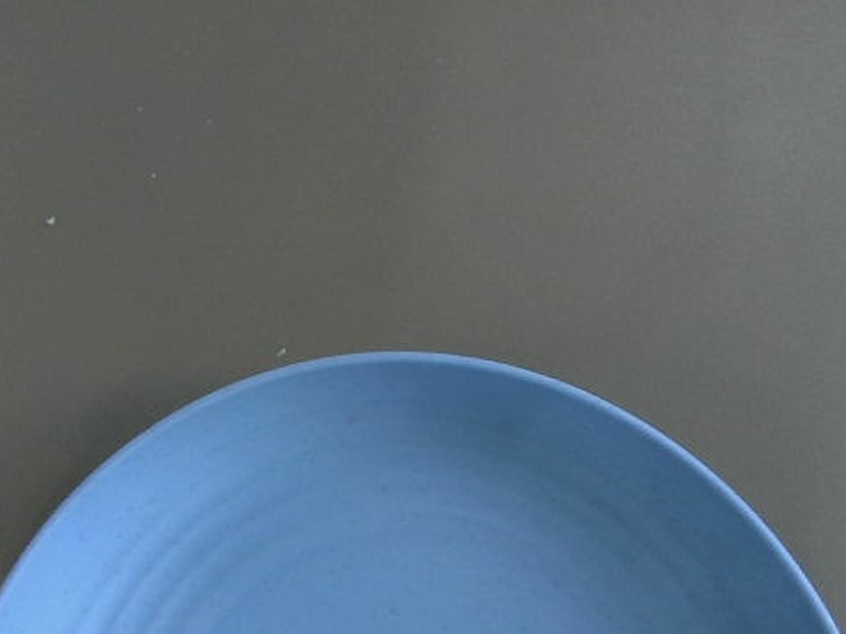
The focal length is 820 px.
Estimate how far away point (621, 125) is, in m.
0.242
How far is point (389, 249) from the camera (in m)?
0.242
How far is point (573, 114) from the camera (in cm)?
24.4
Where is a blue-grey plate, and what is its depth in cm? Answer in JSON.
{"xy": [366, 572], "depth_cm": 22.3}
